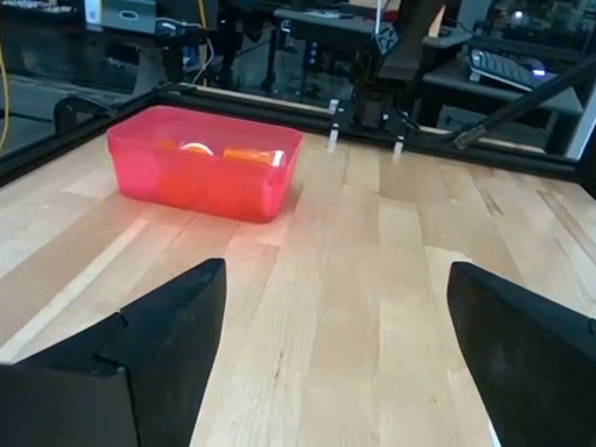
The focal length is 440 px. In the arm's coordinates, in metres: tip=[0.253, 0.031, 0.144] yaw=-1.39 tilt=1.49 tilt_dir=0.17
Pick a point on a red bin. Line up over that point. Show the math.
Red bin: pixel (206, 180)
Spot straight below the gripper: below the image
Error right in the image ≈ -0.083 m
Error up in the image ≈ 0.302 m
Image right, in the arm's axes = (cos(yaw), sin(yaw)) = (cos(-1.39), sin(-1.39)) = (0.180, -0.984)
Image up, in the arm's axes = (-sin(yaw), cos(yaw)) = (0.984, 0.180)
Move = error right · image right + error up · image up = -0.083 · (0.180, -0.984) + 0.302 · (0.984, 0.180) = (0.282, 0.136) m
Target = tip + move = (0.253, 0.031) + (0.282, 0.136) = (0.535, 0.167) m
Length of the move = √(0.282² + 0.136²) = 0.313 m
Lined up before the move (within 0.02 m)? 0.313 ≥ 0.02, so no
